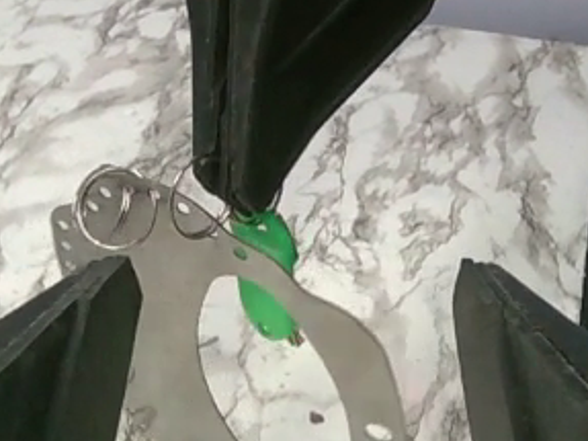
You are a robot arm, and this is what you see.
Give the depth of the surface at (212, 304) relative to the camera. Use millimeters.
537
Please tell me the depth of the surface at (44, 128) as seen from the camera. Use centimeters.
68.5
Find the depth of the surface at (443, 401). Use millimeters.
473
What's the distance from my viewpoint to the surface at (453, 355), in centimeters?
49.6
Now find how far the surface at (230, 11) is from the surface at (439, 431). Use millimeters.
329
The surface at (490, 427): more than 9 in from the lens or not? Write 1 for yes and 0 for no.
0
